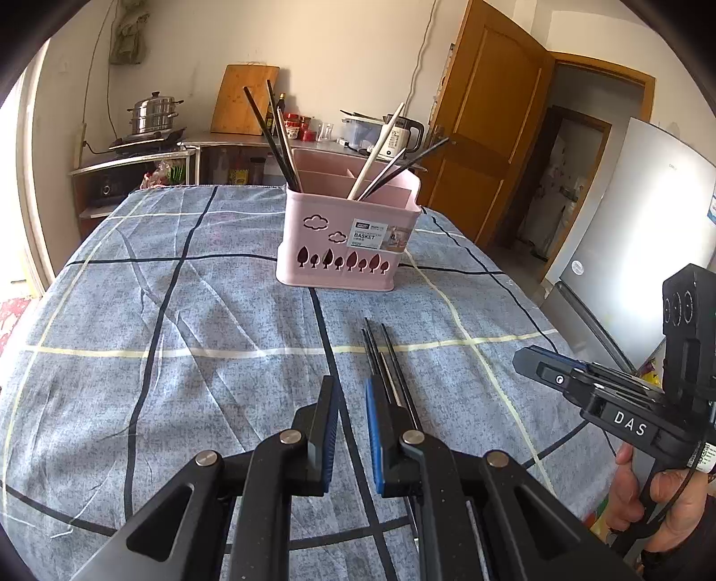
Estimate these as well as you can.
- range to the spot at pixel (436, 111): 113.5 cm
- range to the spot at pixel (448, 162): 135.9 cm
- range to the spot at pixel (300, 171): 26.7 cm
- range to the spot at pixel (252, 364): 21.7 cm
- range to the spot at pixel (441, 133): 122.4 cm
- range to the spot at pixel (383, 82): 123.2 cm
